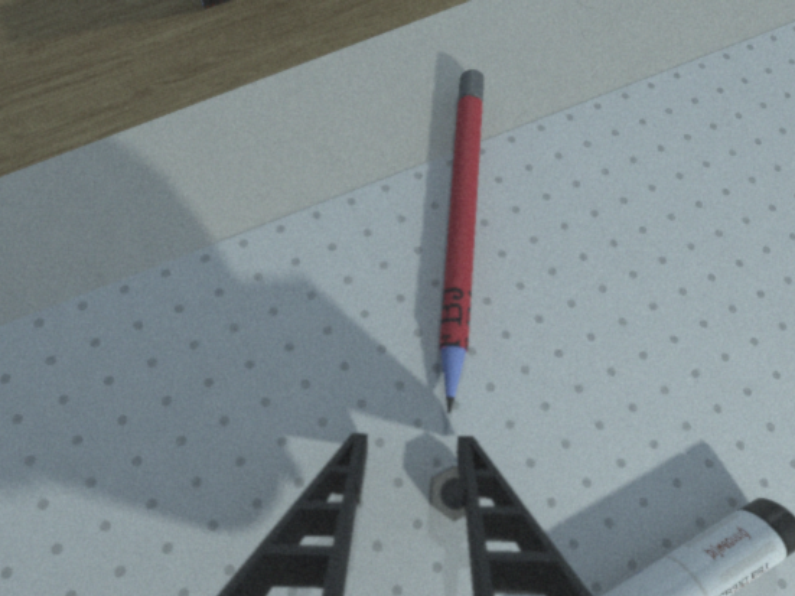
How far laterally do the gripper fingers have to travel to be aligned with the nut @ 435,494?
right 0.7 cm
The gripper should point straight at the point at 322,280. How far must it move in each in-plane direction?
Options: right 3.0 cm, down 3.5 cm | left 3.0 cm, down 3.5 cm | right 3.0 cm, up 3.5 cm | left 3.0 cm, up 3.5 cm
left 3.0 cm, up 3.5 cm
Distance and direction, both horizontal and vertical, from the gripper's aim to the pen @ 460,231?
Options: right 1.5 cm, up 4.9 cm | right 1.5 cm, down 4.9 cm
right 1.5 cm, up 4.9 cm
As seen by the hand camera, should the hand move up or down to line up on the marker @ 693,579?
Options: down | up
down
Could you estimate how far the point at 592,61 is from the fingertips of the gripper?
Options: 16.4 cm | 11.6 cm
16.4 cm
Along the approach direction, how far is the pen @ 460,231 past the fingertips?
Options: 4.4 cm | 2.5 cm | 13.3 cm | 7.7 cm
4.4 cm
